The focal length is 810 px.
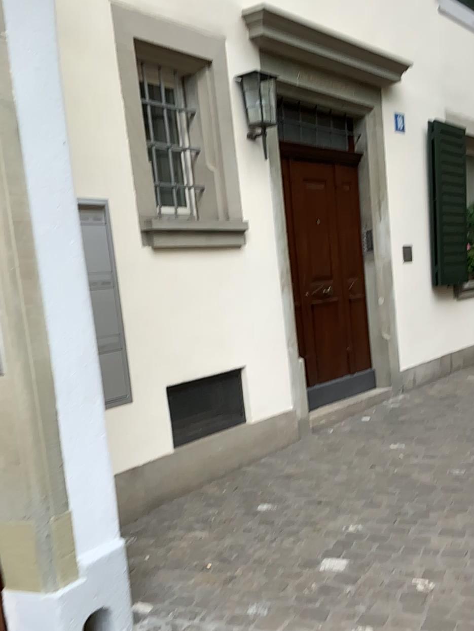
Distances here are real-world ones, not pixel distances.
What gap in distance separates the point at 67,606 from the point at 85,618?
0.23 meters

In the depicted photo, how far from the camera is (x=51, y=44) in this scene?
282 cm

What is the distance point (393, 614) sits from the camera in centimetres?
283

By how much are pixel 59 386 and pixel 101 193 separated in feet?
5.58

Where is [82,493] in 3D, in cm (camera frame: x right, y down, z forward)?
(-52, 59, 270)

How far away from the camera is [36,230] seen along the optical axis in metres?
2.64

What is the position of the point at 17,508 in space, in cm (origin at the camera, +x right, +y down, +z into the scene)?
(-68, 60, 252)

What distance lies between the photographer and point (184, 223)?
15.5 feet

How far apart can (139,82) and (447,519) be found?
2884 millimetres

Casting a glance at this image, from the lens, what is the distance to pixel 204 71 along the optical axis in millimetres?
5079

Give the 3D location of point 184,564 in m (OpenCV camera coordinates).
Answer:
(-0.23, 1.09, 3.50)

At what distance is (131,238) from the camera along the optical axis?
4.25 meters

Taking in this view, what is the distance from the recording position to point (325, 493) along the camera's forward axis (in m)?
4.35

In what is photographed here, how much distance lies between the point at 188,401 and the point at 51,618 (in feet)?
7.54

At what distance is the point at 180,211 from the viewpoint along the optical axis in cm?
476

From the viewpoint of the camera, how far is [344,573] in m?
3.25
